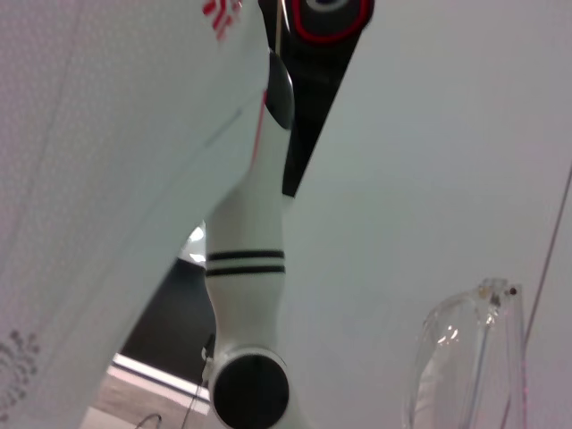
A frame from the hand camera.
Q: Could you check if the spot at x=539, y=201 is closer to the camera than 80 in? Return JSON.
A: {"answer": true}
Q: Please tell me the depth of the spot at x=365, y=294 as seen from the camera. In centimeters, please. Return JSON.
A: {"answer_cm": 79.5}
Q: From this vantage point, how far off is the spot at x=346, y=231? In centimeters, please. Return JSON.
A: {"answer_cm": 83.3}
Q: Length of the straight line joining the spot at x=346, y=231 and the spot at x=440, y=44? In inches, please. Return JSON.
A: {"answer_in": 14.5}
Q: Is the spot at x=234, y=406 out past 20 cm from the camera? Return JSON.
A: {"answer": true}
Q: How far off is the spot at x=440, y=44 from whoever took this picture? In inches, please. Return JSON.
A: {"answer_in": 36.4}
